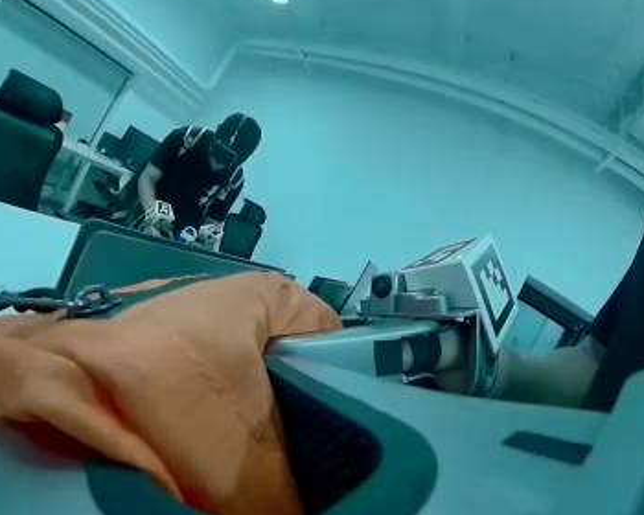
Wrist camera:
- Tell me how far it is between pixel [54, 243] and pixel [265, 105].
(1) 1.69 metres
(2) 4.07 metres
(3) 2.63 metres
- (3)
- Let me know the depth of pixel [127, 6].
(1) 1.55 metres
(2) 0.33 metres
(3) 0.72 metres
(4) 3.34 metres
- (1)
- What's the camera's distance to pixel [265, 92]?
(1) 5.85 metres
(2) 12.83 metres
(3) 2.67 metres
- (3)
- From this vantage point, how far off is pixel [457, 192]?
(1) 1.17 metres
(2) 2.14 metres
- (2)
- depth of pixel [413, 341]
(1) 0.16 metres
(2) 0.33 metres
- (1)
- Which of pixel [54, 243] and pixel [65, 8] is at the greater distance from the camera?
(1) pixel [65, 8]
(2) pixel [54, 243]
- (1)
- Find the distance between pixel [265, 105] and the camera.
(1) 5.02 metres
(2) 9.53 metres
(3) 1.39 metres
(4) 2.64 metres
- (4)
